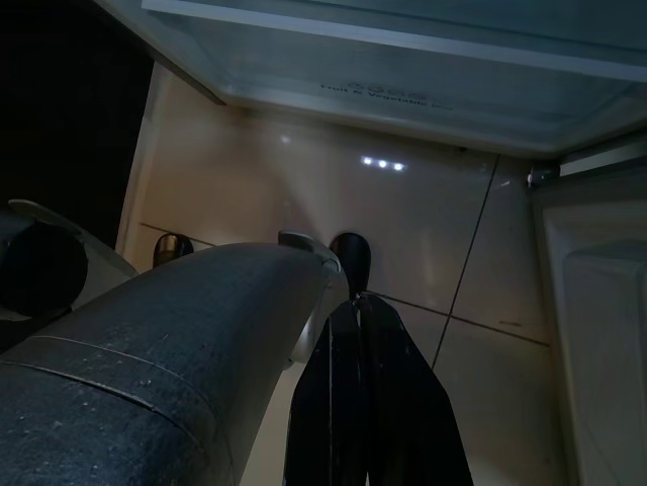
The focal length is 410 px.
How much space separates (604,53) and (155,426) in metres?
0.397

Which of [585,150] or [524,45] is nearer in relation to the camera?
[524,45]

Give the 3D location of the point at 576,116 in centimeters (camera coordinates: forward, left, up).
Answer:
(45.9, -28.5, 13.6)

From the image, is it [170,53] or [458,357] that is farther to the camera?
[458,357]

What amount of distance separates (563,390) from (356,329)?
61.0 centimetres

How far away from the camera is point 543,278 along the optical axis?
59.1 centimetres

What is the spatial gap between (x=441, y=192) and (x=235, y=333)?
0.541m

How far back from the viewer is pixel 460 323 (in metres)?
0.638

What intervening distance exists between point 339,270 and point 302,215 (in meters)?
0.262

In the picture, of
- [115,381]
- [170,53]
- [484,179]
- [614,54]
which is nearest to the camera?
[115,381]

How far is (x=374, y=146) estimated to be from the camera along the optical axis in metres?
0.649

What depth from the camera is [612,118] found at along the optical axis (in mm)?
406

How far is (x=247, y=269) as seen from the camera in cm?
19.6

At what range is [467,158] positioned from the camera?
0.628 m

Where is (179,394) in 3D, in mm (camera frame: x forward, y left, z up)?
(116, 41, -45)

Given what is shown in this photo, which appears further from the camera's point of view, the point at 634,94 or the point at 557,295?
the point at 557,295

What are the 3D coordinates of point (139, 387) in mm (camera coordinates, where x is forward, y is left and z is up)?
(111, 51, -41)

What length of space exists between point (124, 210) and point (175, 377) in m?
0.692

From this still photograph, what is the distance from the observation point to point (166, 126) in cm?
70.2

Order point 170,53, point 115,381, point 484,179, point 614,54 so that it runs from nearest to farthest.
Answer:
point 115,381
point 614,54
point 170,53
point 484,179

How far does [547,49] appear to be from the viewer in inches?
12.91

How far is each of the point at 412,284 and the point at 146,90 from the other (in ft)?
1.817

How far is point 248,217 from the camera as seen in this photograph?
68.6 cm
